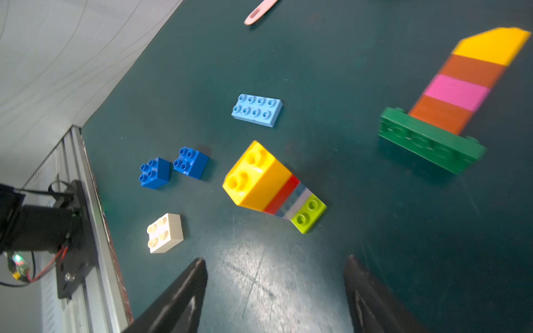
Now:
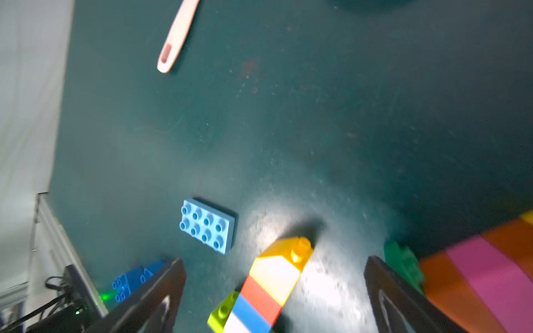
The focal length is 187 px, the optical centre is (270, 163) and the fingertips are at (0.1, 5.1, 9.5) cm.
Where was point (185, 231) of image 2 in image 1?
[235, 115]
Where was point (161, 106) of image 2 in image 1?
[238, 45]
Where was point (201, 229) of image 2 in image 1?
[252, 109]
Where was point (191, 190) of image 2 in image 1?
[247, 91]
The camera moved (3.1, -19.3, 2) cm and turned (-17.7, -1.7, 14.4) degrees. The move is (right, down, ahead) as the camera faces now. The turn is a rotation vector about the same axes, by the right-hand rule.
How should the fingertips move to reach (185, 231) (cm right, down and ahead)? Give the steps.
Same point in image 1: (235, 115)
Lens distortion: small
With the camera's turn undone = (235, 115) rotated by (17.7, 1.7, -14.4) degrees = (216, 59)
Shift in y = 59 − 231 = -172 px
Pixels from centre = 59 − 163 = -104 px
Depth = (focal length × move down − pixels from centre × move ahead) / shift = (187 × (-19.3) − (-104) × 2) / (-172) = (-3609.1 − (-208)) / (-172) = -3401.1 / (-172) = 19.8 cm
Right of the camera ≈ -9.0 cm
Down from the camera ≈ 6.7 cm
From the fingertips = (right, down, depth) − fingertips = (-9.0, 6.7, 19.8) − (0.1, 5.1, 9.5) = (-9.1, 1.6, 10.3) cm
If I closed now, would that point be between the fingertips? no
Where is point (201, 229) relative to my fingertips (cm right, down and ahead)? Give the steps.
Same point in image 1: (252, 109)
Lens distortion: small
With the camera's turn undone = (252, 109) rotated by (17.7, 1.7, -14.4) degrees = (233, 46)
Shift in y = 46 − 229 = -183 px
Pixels from centre = 46 − 163 = -117 px
Depth = (focal length × move down − pixels from centre × move ahead) / shift = (187 × (-19.3) − (-117) × 2) / (-183) = (-3609.1 − (-234)) / (-183) = -3375.1 / (-183) = 18.4 cm
Right of the camera ≈ -6.8 cm
Down from the camera ≈ 6.0 cm
From the fingertips = (right, down, depth) − fingertips = (-6.8, 6.0, 18.4) − (0.1, 5.1, 9.5) = (-6.9, 0.9, 8.9) cm
If I closed now, would that point be between the fingertips? no
